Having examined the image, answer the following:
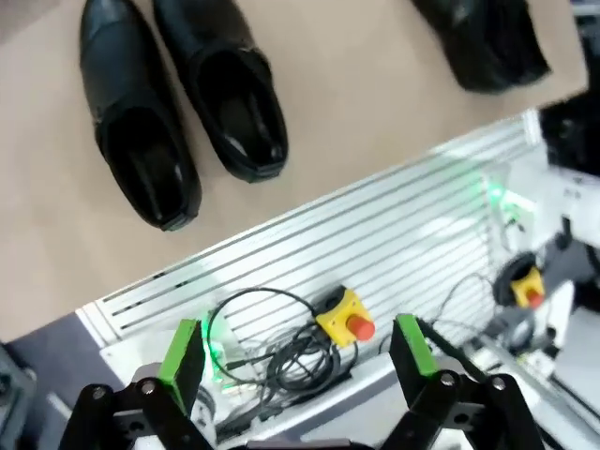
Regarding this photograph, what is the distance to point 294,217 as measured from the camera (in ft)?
1.82

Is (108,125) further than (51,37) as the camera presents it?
No

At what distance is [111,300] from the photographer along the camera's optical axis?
50.1cm

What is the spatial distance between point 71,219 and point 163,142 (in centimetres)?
17.1

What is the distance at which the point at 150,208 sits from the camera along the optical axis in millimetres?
271

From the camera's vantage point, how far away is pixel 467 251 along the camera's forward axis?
68.8cm

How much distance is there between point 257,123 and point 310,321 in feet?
1.40

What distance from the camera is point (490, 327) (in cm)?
77.8

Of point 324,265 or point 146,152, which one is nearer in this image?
point 146,152

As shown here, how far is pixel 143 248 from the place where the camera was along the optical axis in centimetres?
36.2

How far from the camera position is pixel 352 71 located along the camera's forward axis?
0.38 m

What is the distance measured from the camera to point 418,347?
0.377 ft

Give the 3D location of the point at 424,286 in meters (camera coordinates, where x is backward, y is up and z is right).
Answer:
(-0.678, -0.119, 0.263)

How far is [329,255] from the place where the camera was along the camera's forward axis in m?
0.59

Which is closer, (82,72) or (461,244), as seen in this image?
(82,72)

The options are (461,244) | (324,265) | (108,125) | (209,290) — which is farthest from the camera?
(461,244)

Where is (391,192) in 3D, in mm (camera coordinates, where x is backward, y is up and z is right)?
(-593, 67, 165)

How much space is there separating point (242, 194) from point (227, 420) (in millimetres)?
486

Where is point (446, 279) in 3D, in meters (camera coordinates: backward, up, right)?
(-0.692, -0.109, 0.322)

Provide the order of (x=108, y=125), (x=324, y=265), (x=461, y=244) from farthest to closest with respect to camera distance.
1. (x=461, y=244)
2. (x=324, y=265)
3. (x=108, y=125)

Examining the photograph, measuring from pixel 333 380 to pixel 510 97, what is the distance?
2.070 feet

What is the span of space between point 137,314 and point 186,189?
0.35 metres

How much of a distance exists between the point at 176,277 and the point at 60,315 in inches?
8.12
